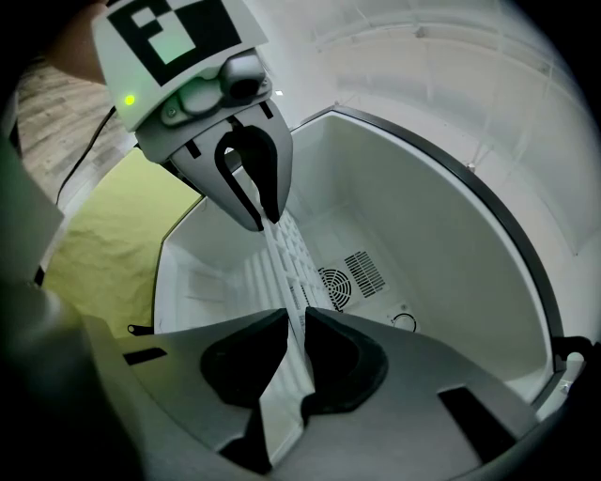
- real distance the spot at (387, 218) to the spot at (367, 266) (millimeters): 108
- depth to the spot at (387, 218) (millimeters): 200
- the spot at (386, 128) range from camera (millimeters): 116
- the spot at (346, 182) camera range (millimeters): 274
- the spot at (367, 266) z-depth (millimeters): 263
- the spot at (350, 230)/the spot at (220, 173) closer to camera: spot at (220, 173)
